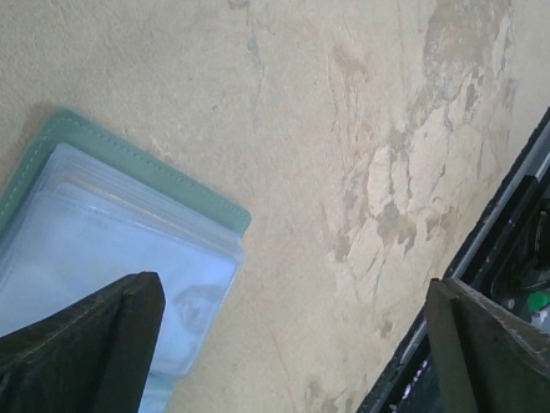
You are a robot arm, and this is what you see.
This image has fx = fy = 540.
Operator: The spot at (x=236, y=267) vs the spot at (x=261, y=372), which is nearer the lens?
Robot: spot at (x=236, y=267)
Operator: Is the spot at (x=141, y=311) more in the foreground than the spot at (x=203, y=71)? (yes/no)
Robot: Yes
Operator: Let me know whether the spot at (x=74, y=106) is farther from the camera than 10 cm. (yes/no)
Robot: Yes
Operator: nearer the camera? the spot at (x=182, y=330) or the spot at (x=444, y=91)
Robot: spot at (x=182, y=330)
